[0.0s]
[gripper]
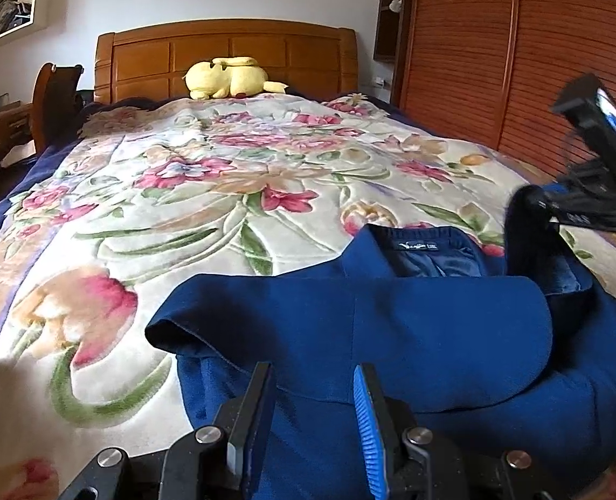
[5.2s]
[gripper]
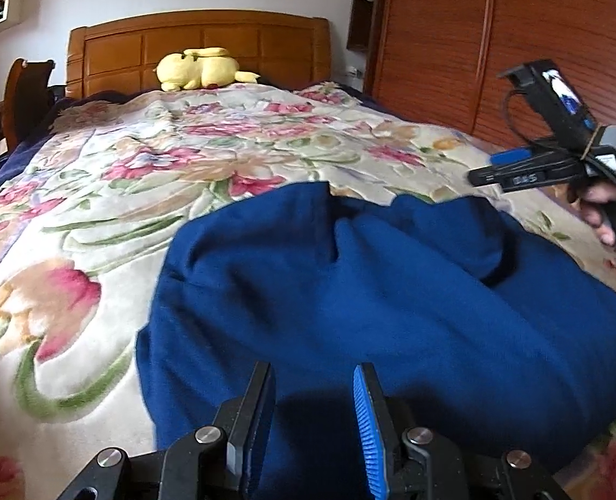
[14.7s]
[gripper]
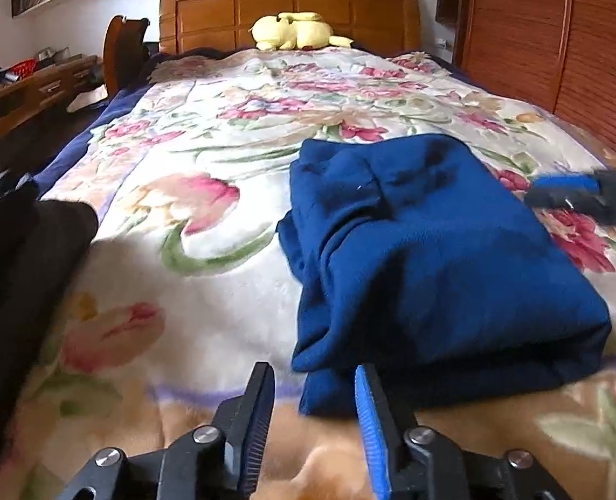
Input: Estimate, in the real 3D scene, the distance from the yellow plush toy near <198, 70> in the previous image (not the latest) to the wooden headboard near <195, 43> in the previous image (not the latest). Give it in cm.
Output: 29.8cm.
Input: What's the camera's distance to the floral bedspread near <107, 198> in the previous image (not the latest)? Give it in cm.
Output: 41.6cm.
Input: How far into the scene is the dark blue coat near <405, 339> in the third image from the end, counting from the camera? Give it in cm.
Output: 16.8cm.
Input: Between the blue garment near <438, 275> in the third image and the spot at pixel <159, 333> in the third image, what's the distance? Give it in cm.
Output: 17.4cm.
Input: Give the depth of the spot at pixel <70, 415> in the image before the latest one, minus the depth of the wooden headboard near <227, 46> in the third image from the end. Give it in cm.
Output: -127.3cm.
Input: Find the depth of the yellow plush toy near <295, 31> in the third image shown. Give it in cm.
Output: 127.2cm.
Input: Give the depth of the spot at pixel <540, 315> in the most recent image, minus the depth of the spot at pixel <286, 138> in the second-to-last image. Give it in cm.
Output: -59.1cm.
